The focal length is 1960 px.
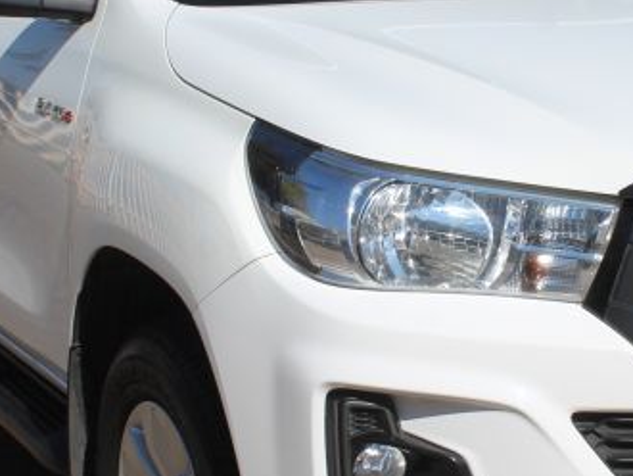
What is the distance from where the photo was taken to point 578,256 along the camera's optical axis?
10.8 feet

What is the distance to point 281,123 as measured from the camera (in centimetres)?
350

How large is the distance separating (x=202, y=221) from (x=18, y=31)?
4.24ft

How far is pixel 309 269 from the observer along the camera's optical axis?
335cm

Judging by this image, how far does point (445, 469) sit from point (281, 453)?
0.93 feet

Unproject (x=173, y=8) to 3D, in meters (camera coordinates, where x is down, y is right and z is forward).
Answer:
(-0.48, -0.30, 4.11)

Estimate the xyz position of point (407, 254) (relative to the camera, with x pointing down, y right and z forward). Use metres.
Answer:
(0.03, 0.15, 3.32)

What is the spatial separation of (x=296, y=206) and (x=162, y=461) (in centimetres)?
70

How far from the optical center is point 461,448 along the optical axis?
10.7 ft

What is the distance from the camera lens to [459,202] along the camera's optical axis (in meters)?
3.31

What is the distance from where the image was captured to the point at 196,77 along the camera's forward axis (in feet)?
12.5

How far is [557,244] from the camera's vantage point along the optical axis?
10.8 ft

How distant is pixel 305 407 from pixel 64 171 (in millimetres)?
1169

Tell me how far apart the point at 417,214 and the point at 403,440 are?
0.38 meters

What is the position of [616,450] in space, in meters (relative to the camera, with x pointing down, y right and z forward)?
(0.36, 0.51, 3.30)

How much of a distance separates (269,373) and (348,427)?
166 millimetres

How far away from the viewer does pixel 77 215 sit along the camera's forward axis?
163 inches

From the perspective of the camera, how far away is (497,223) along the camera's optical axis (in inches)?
130
